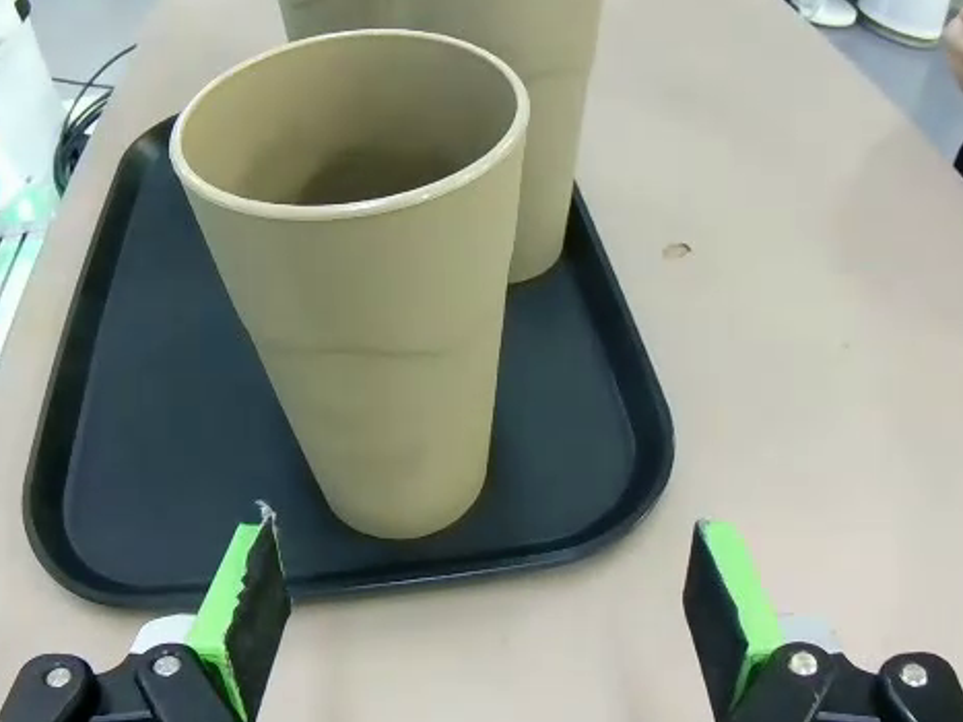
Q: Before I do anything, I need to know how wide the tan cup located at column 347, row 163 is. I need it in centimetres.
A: 7.3cm
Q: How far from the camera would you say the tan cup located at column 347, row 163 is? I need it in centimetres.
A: 22.7cm
